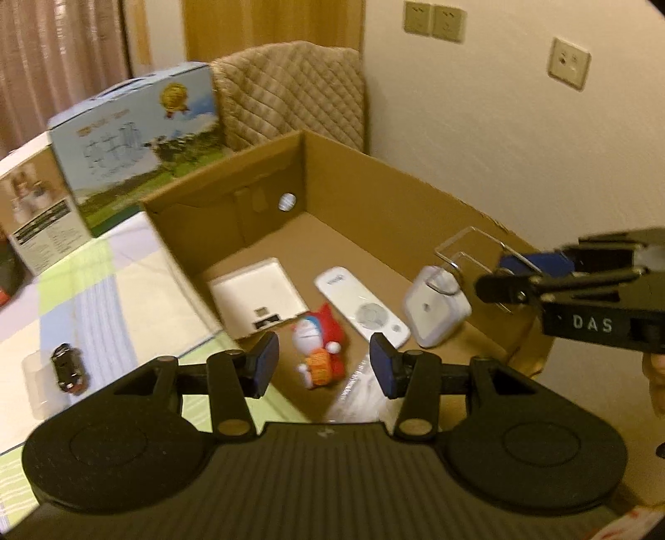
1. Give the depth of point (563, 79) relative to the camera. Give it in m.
0.403 m.
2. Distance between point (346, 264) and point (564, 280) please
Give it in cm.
27.0 cm.
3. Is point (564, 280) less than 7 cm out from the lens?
No.
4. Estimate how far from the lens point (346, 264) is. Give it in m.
0.376 m.
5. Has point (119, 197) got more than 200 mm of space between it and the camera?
Yes.
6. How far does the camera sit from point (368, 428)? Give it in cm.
6.0 cm.
